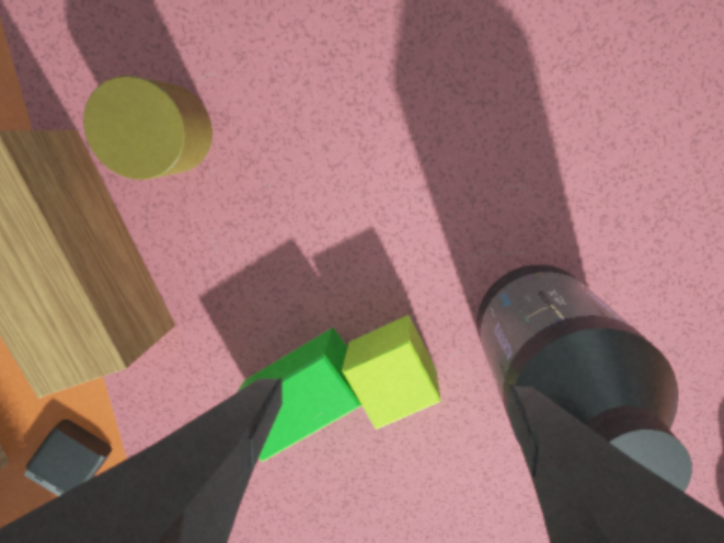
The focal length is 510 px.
What depth does the camera see the cylinder at 147,127 at? Answer in inches. Digits only. Answer: 8.5
What's the depth to the block at 308,391? Answer in inches. Digits only. Answer: 9.5
depth of the plug at 67,457
Answer in inches. Digits only. Answer: 11.6
the depth at the spot at 332,542? Answer in inches. Digits only. Answer: 12.1
depth from camera for the cube at 391,373
Answer in inches. Digits only. Answer: 9.3
